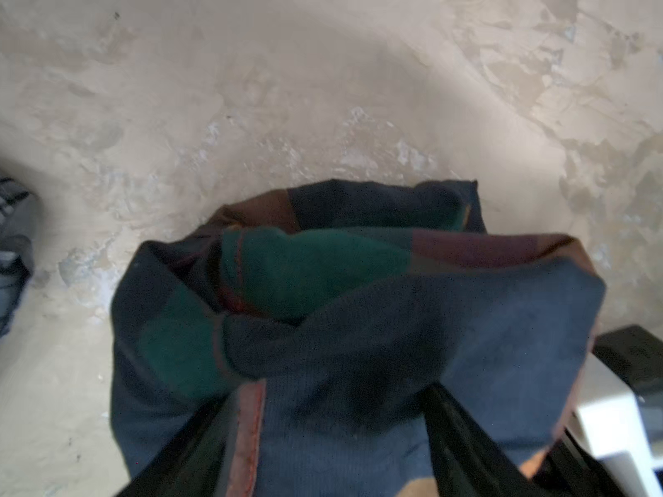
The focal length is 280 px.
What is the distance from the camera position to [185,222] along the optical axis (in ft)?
0.50

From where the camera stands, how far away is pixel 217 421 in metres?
0.08

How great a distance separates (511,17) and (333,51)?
114 mm

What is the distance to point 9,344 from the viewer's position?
5.79 inches

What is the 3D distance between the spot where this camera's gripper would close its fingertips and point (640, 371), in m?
0.12

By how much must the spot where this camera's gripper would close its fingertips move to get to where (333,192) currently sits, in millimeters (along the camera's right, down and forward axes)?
(2, -78, 62)

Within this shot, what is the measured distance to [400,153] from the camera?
168 mm

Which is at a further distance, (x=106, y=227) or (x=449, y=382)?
(x=106, y=227)

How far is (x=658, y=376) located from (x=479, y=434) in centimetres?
9.1

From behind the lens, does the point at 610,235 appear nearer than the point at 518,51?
No

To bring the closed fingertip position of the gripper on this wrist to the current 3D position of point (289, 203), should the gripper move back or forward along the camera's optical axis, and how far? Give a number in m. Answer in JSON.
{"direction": "forward", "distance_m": 0.061}

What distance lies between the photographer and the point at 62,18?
130 millimetres

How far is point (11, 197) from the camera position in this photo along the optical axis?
13.3 centimetres

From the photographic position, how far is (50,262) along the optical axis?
0.474 ft

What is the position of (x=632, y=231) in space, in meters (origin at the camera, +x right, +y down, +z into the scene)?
(0.225, -0.012, 0.209)

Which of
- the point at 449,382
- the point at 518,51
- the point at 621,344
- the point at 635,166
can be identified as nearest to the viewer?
the point at 449,382

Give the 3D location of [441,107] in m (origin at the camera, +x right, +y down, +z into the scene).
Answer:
(0.068, -0.081, 0.169)

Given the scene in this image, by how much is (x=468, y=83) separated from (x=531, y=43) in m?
0.05

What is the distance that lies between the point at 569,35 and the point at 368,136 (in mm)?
148

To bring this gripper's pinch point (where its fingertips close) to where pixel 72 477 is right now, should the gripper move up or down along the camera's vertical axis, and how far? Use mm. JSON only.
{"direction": "down", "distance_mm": 77}

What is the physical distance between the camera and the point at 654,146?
0.656 ft

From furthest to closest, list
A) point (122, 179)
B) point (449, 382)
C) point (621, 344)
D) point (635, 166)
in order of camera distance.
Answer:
point (635, 166)
point (122, 179)
point (621, 344)
point (449, 382)

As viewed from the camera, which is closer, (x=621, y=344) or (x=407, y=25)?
(x=621, y=344)

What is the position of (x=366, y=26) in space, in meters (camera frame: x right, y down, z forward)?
(0.020, -0.118, 0.154)

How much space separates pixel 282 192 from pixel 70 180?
0.11m

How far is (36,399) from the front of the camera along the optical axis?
0.505ft

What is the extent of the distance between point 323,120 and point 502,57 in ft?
0.39
